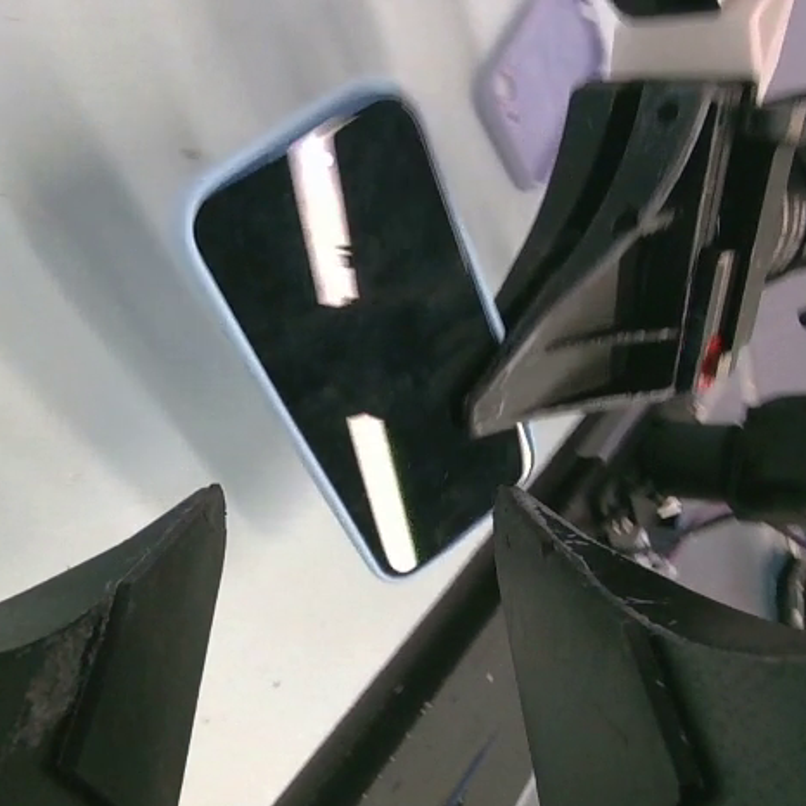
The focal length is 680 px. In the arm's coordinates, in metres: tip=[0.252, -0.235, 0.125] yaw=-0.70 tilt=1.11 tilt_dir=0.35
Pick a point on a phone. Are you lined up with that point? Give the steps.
Phone: at (332, 251)
Going straight down, the gripper lands at: (116, 475)
Error right in the image ≈ 0.020 m
Error up in the image ≈ 0.065 m
Image right, in the arm's axes = (cos(yaw), sin(yaw)) = (cos(-0.70), sin(-0.70)) = (0.765, -0.644)
Image up, in the arm's axes = (-sin(yaw), cos(yaw)) = (0.644, 0.765)
Move = error right × image right + error up × image up = 0.020 × (0.765, -0.644) + 0.065 × (0.644, 0.765) = (0.057, 0.037) m
Target = tip + move = (0.252, -0.235) + (0.057, 0.037) = (0.309, -0.198) m
Distance to move = √(0.057² + 0.037²) = 0.068 m
Lined up (within 0.02 m)? 0.068 ≥ 0.02, so no
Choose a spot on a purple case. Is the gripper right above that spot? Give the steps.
Purple case: at (549, 52)
Going straight down, the gripper lands at: (116, 475)
Error right in the image ≈ 0.296 m
Error up in the image ≈ 0.265 m
Image right, in the arm's axes = (cos(yaw), sin(yaw)) = (cos(-0.70), sin(-0.70)) = (0.765, -0.644)
Image up, in the arm's axes = (-sin(yaw), cos(yaw)) = (0.644, 0.765)
Move = error right × image right + error up × image up = 0.296 × (0.765, -0.644) + 0.265 × (0.644, 0.765) = (0.397, 0.012) m
Target = tip + move = (0.252, -0.235) + (0.397, 0.012) = (0.649, -0.223) m
Distance to move = √(0.397² + 0.012²) = 0.397 m
Lined up (within 0.02 m)? 0.397 ≥ 0.02, so no
